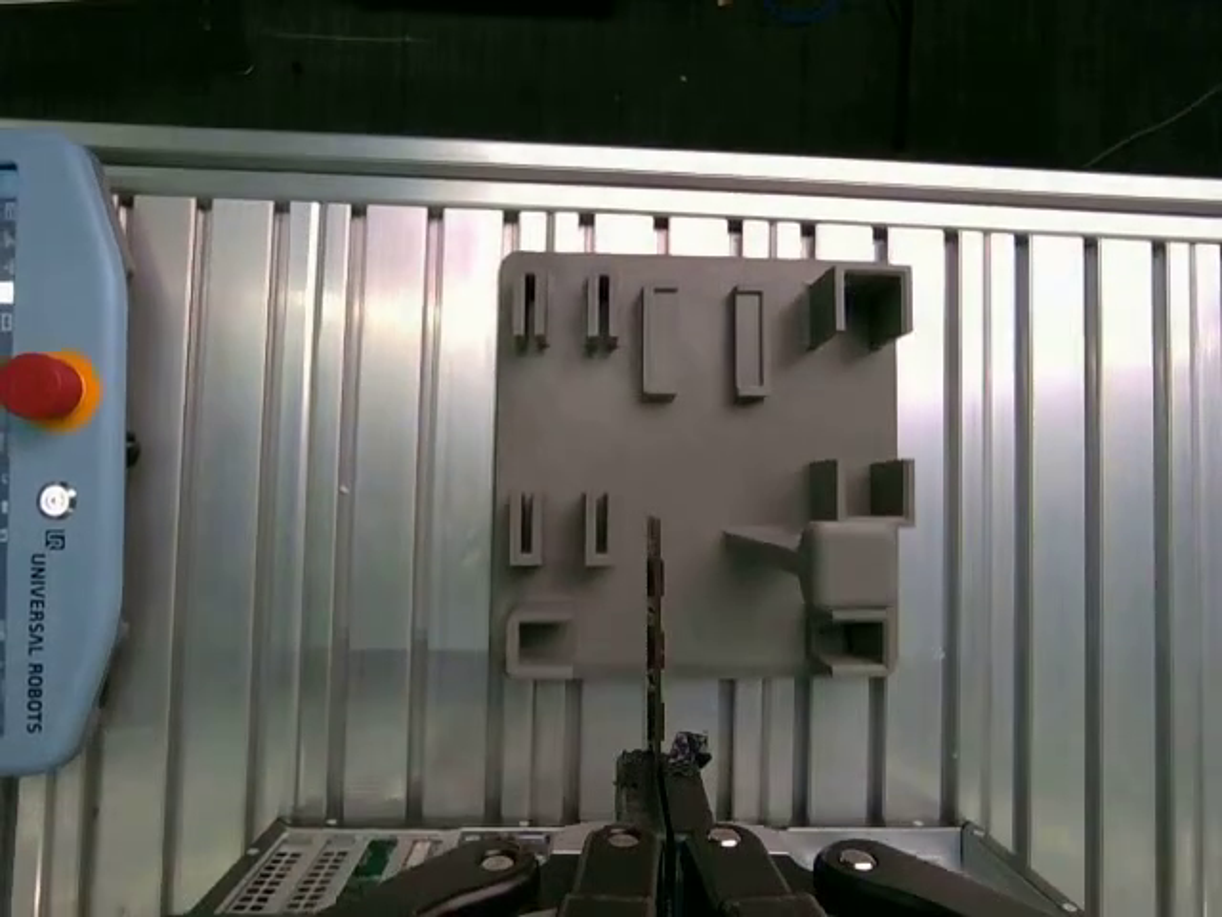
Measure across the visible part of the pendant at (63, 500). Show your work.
Real size ≈ 28.4 cm
Endpoints: (63, 138), (63, 763)
Size in the image = 763 − 138 = 625 px
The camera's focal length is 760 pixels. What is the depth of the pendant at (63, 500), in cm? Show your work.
Depth = focal length × real size ÷ size in the image = 760 × 28.4 ÷ 625 = 34.5 cm
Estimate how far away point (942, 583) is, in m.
0.399
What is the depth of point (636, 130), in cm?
122.5
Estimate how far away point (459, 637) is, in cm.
38.4
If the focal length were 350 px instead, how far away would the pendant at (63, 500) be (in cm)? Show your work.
Depth = focal length × real size ÷ size in the image = 350 × 28.4 ÷ 625 = 15.9 cm
